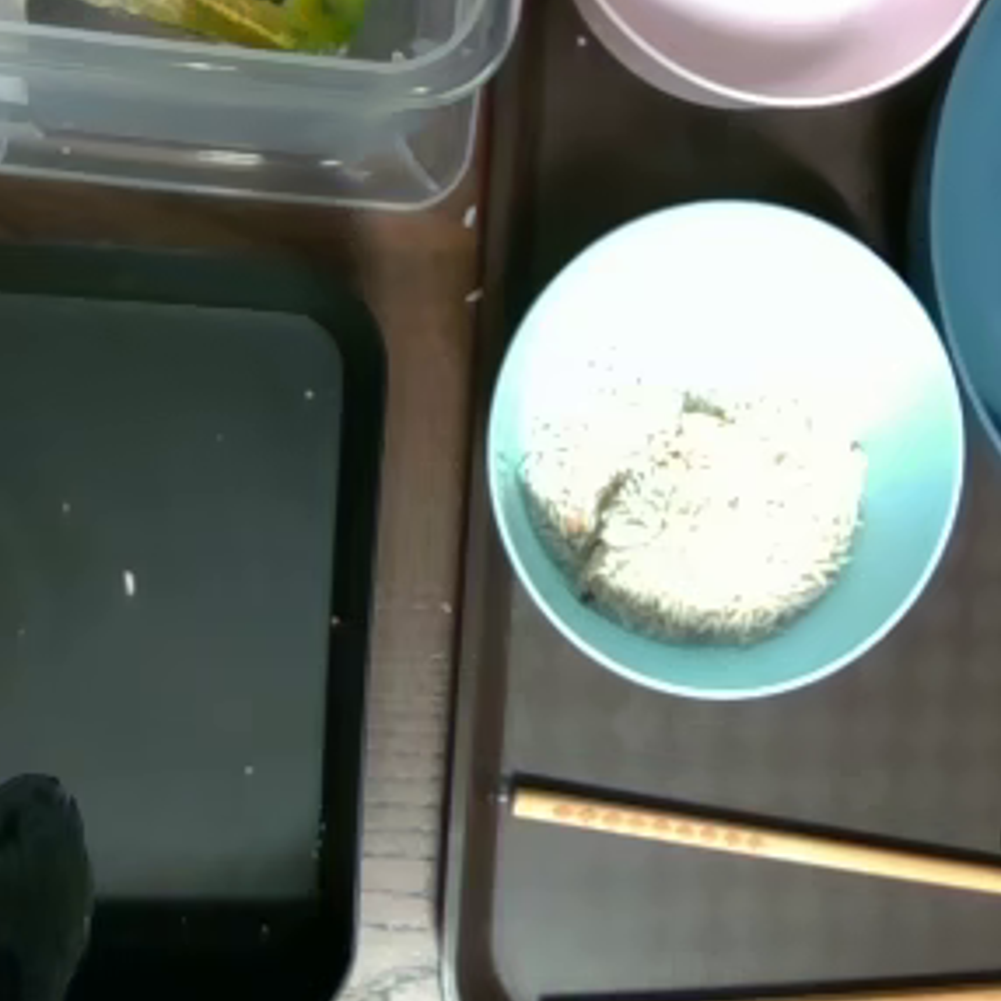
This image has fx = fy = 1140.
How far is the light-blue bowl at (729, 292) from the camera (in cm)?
27.9
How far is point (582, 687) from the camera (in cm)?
31.6
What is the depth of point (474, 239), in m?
0.31
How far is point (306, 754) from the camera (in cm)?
30.3
